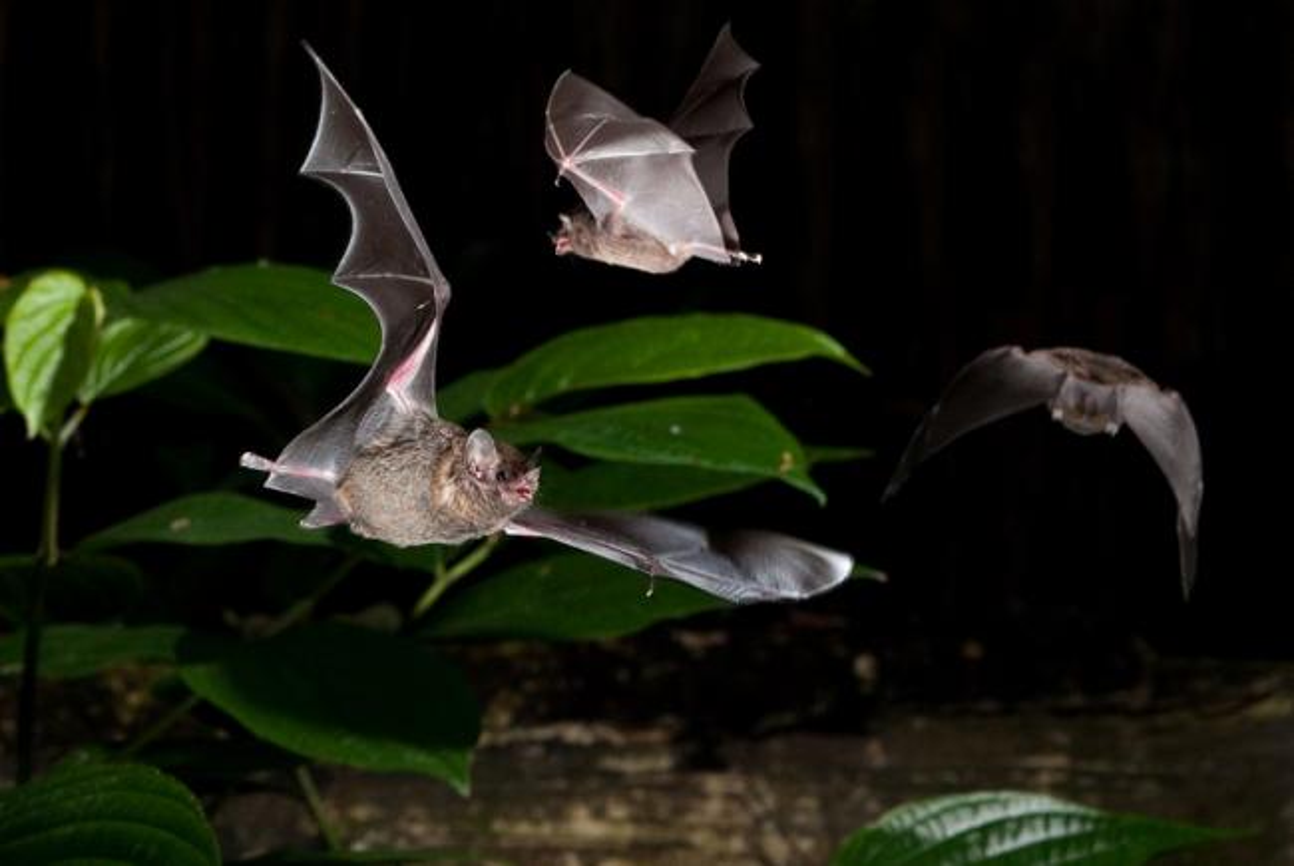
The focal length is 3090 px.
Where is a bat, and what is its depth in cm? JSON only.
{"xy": [444, 458], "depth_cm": 79.2}
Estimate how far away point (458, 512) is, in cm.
77.5
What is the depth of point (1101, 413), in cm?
91.7
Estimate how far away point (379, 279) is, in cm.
92.8
